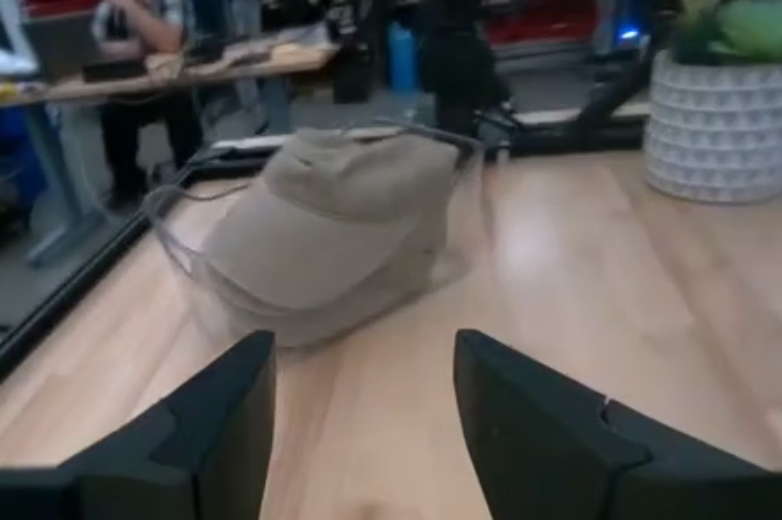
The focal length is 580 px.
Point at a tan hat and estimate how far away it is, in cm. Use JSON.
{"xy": [338, 220], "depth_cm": 42.6}
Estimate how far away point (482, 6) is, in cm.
49.0
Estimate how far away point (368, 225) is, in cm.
42.8
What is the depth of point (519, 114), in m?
0.825
